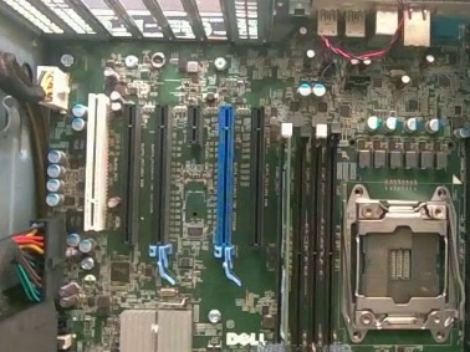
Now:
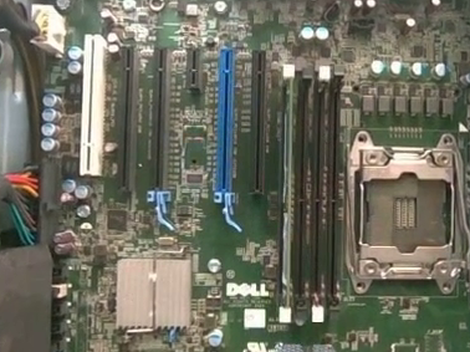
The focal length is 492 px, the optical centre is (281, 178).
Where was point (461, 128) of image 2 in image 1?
[455, 181]
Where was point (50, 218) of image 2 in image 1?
[55, 272]
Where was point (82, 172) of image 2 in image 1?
[86, 228]
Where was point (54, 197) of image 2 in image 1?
[58, 251]
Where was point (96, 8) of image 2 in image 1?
[99, 64]
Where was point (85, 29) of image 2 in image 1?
[89, 84]
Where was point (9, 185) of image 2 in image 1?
[16, 248]
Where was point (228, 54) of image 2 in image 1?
[227, 111]
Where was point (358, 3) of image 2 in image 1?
[355, 61]
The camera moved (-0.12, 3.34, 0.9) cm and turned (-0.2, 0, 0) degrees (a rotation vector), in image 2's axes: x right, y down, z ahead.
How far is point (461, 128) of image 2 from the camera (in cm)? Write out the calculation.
In image 1: (455, 181)
Lens distortion: small
Corrected for the turn = (455, 181) rotated by (0.2, 0, 0) degrees = (455, 179)
Shift in y = 179 − 128 = 51 px
Pixels from centre = 179 − 178 = 1 px
Depth = (focal length × move down − pixels from centre × move ahead) / shift = (492 × 3.34 − 1 × 0.9) / 51 = (1643.28 − 0.9) / 51 = 1642.38 / 51 = 32.2 cm
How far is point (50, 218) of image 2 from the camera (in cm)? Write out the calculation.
In image 1: (55, 272)
Lens distortion: small
Corrected for the turn = (55, 272) rotated by (0.2, 0, 0) degrees = (55, 270)
Shift in y = 270 − 218 = 52 px
Pixels from centre = 270 − 178 = 92 px
Depth = (focal length × move down − pixels from centre × move ahead) / shift = (492 × 3.34 − 92 × 0.9) / 52 = (1643.28 − 82.8) / 52 = 1560.48 / 52 = 30.0 cm
